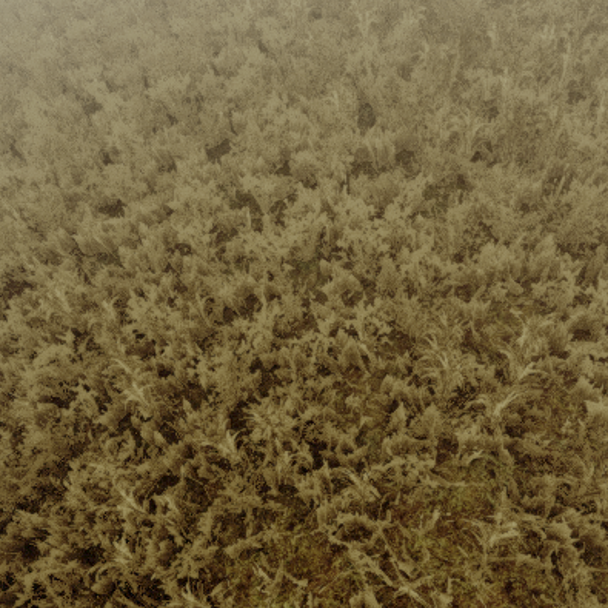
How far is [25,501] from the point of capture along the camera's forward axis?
4619 millimetres

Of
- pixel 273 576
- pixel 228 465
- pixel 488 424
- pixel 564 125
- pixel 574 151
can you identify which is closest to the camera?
pixel 273 576

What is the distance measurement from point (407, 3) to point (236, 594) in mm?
7592

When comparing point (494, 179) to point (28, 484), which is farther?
point (494, 179)

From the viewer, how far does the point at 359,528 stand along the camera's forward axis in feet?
13.4

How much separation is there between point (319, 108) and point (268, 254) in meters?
2.71

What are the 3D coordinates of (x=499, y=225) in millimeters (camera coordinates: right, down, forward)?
(2040, -786, 5470)

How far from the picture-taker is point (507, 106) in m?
6.56

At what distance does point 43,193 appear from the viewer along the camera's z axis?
281 inches

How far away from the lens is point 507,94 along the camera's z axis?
20.7ft

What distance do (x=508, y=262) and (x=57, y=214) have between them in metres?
5.60

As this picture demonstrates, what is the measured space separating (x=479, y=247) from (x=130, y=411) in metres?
4.18

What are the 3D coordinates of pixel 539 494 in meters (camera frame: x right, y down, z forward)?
(1.81, 1.49, 3.79)

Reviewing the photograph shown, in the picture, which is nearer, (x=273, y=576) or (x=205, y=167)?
(x=273, y=576)

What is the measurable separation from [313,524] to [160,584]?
1.45m

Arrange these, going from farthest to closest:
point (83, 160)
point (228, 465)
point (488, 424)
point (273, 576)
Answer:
point (83, 160) > point (228, 465) > point (488, 424) > point (273, 576)

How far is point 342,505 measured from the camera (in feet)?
13.0

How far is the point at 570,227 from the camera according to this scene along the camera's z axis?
5.24m

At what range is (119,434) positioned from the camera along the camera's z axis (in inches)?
195

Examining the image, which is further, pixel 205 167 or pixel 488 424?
pixel 205 167

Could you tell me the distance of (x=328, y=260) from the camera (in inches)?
231

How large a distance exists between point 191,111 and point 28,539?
6117mm

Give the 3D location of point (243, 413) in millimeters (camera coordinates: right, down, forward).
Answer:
(-619, 1129, 4880)
